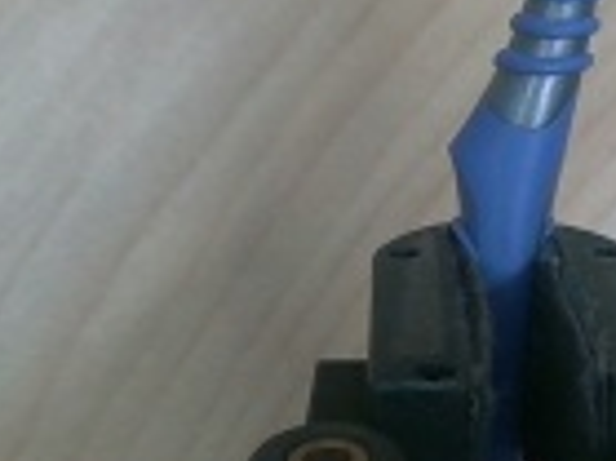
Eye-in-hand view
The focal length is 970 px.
Question: Ranking the surface at 587,325 and the surface at 241,246 by distance from the camera, which comes out farther? Answer in a sentence.
Answer: The surface at 241,246 is the farther one.

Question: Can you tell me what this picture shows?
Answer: It shows dark gripper jaws around a slim blue and silvery object, above a pale surface with a wood-like grain.

Question: How far into the scene is the point seen at 534,121, counting from the camera? Answer in a sentence.
Answer: It's about 9.2 cm away.

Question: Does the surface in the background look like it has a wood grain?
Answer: Yes, it does.

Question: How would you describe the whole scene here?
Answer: A slender object with a blue body, a silvery section and blue rings sits between two dark jaws on the right side of the view. Behind it is a pale, streaky surface that looks like wood, and the left side is otherwise empty. The picture is rather blurry.

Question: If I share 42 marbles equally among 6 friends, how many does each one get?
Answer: Each friend gets 7 marbles.

Question: Who's closer to the camera, the surface at 538,108 or the surface at 232,339? Answer in a sentence.
Answer: It's the surface at 538,108.

